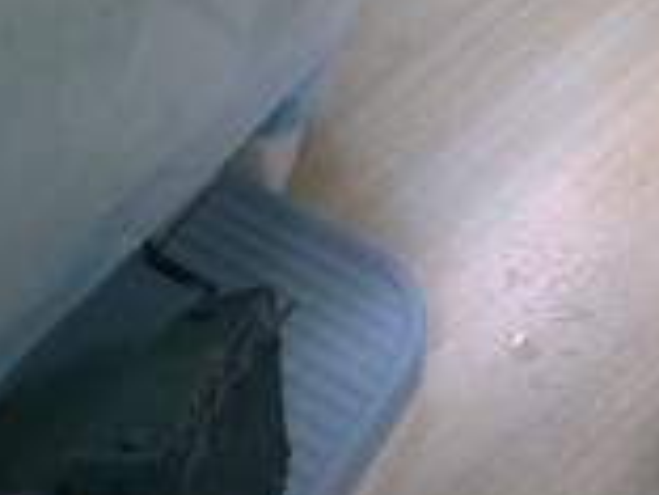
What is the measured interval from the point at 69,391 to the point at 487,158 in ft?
0.251

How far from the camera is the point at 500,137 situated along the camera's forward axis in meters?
0.155

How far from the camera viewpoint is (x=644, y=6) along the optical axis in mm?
169

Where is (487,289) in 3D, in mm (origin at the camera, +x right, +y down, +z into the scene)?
(24, 6, 137)

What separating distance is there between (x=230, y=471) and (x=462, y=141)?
0.295 feet

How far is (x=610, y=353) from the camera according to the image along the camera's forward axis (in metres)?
0.126

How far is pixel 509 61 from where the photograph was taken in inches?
6.55

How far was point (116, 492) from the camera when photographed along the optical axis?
0.071 meters

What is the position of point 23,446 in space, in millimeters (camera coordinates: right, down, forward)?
(-35, 23, 109)

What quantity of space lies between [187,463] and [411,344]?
0.056 m

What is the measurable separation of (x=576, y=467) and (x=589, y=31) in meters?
0.087

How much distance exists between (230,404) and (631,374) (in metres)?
0.065

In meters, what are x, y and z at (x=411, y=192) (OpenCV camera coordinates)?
(0.014, -0.009, 0.152)

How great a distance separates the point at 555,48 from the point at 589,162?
2.9 centimetres

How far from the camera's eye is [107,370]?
11.5 cm

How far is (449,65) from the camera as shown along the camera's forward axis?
16.8 cm

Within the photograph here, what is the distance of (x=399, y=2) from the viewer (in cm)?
18.2

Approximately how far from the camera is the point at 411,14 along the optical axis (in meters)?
0.179
